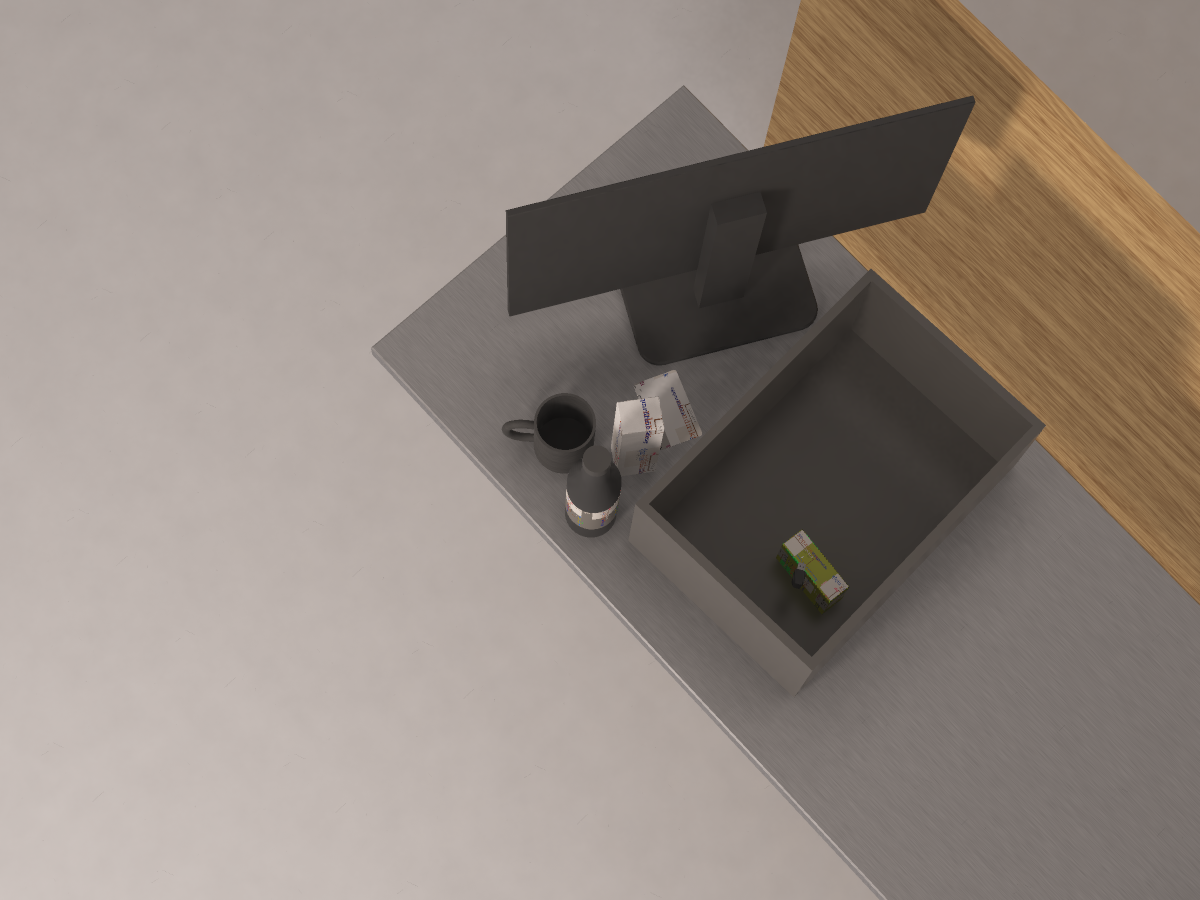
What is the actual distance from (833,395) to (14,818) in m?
1.294

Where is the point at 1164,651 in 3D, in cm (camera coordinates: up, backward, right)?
(-23.0, -261.4, 64.5)

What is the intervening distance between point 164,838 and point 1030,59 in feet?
5.647

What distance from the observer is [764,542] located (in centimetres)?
263.1

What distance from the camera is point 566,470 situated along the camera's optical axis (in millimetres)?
2636

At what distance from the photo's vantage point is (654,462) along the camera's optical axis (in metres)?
2.612

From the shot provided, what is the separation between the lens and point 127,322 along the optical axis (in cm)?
332.4

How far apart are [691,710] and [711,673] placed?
617mm

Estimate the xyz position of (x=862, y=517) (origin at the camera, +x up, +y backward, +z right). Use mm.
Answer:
(-78, -2643, 303)

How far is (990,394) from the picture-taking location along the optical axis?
2.530 m

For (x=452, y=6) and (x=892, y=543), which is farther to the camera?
(x=452, y=6)

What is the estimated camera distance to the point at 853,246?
3.357 metres

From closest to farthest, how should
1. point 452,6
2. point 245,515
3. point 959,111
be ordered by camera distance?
point 959,111 < point 245,515 < point 452,6

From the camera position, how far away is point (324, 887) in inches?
122.64

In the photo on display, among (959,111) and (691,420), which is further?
(691,420)

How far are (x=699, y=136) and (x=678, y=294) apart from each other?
20.9cm

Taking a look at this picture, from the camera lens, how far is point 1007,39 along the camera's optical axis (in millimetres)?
3492
